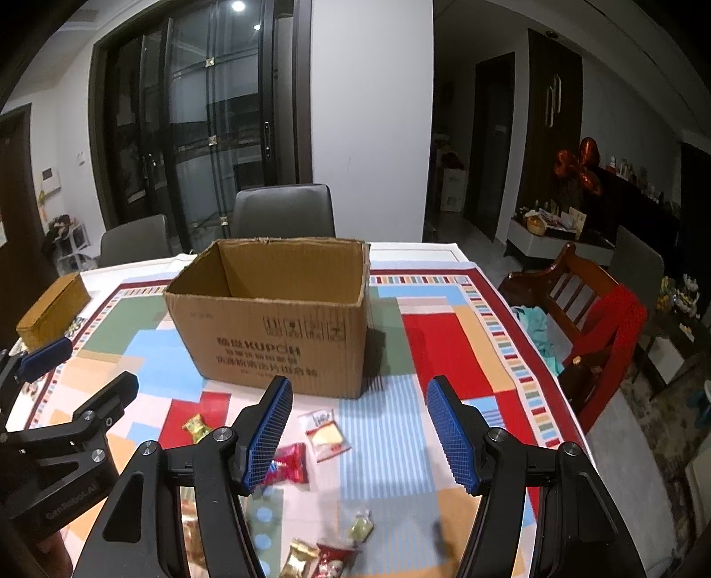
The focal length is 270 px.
[request] What's the distance from my viewpoint to pixel (284, 257)?
Options: 14 cm | 38 cm | 23 cm | 63 cm
[reply] 38 cm
[request] Which object, the pale biscuit at pixel (326, 434) or pixel (144, 323), has more distance to the camera?
Options: the pale biscuit at pixel (326, 434) | pixel (144, 323)
[reply] pixel (144, 323)
[request] Is pixel (390, 71) out past 50 cm from the camera?
Options: No | Yes
[reply] Yes
[request] Please identify which of pixel (352, 134) and pixel (268, 199) is nearest the camera.
Options: pixel (352, 134) | pixel (268, 199)
[reply] pixel (268, 199)
[request] Depth of pixel (498, 124) from the viewer?
Options: 122 cm | 70 cm | 213 cm | 370 cm
[reply] 213 cm
[request] What's the distance to pixel (537, 433) from the camera position?
Options: 13 cm | 19 cm | 9 cm | 27 cm
[reply] 27 cm
